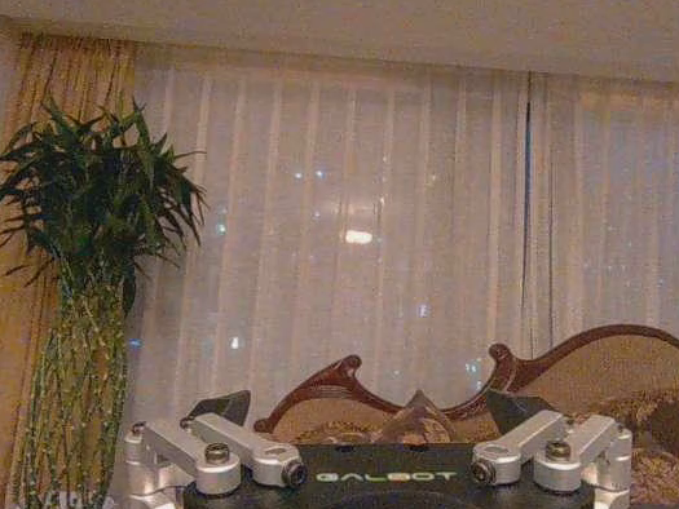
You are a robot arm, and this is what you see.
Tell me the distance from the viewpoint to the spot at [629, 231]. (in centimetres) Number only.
266.8
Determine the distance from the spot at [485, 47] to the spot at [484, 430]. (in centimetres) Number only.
168.9
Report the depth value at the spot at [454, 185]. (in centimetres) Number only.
267.4
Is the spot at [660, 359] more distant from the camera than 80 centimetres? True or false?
True.
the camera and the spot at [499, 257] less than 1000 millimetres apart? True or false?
False.
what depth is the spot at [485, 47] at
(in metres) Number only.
2.371
